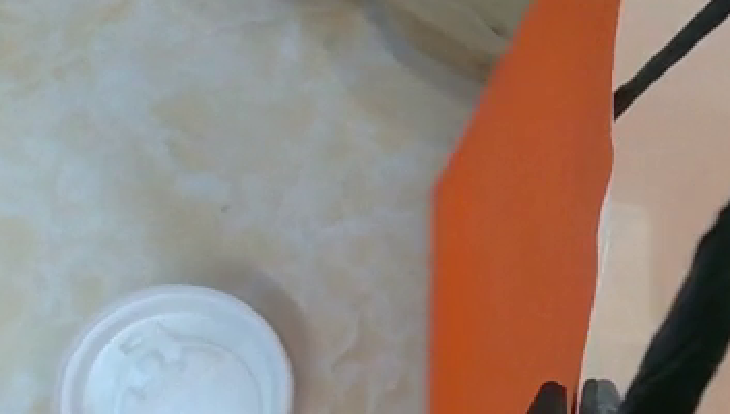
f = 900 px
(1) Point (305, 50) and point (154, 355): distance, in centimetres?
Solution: Measured in 3D, the distance from point (305, 50) to point (154, 355) is 17.1 centimetres.
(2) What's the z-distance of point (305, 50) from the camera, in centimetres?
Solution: The camera depth at point (305, 50) is 48.1 centimetres.
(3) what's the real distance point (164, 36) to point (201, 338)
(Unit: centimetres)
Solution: A straight line from point (164, 36) to point (201, 338) would be 16.5 centimetres long.
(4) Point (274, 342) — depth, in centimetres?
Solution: The camera's distance to point (274, 342) comes out to 40.2 centimetres.
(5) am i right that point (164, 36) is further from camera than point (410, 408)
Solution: yes
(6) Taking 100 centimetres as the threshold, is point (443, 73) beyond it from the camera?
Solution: no
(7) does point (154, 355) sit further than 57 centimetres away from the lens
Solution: no
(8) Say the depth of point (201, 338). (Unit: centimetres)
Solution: The depth of point (201, 338) is 41.0 centimetres.
